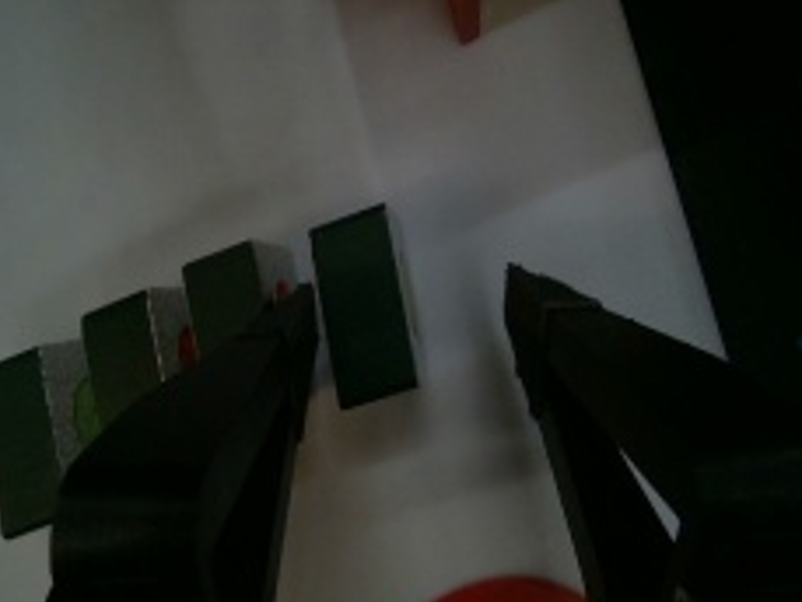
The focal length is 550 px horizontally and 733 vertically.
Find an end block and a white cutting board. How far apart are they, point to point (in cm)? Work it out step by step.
End block: at (362, 309), depth ≈ 12.9 cm
White cutting board: at (145, 106), depth ≈ 18.7 cm
Gap in the image plane ≈ 9.0 cm
Depth gap = 18.7 - 12.9 = 5.8 cm
Distance = √(gap in the image plane² + depth gap²) = √(9.0² + 5.8²) = 10.7 cm
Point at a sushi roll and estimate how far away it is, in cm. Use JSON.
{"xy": [145, 351], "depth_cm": 13.6}
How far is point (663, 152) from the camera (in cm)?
16.8
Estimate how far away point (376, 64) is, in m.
0.179
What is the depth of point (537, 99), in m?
0.173
